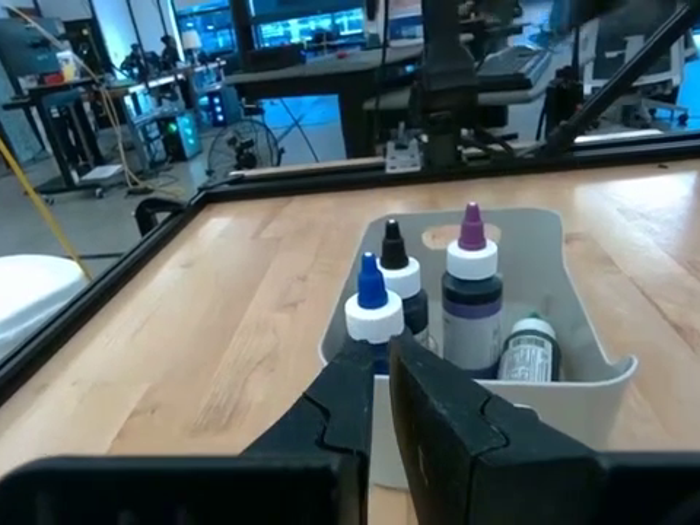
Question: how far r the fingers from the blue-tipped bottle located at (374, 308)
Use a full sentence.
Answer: From the end effector fingertips to the blue-tipped bottle located at (374, 308) it is 105 mm.

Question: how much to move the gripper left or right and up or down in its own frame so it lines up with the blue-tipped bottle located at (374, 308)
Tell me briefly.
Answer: Move the gripper 9 mm right and 35 mm down.

